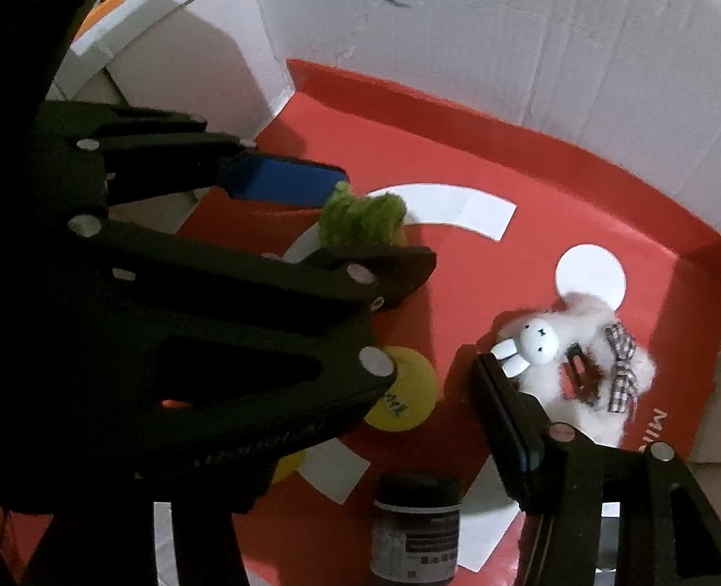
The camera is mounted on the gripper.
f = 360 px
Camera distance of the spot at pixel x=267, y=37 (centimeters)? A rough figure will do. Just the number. 16
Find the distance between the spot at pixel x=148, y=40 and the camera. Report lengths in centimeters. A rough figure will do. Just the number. 10
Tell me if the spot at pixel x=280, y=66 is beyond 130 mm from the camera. yes
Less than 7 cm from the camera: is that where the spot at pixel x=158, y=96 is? no
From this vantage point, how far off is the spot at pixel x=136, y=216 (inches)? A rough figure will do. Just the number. 6
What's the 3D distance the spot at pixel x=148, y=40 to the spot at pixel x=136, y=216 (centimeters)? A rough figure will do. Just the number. 8
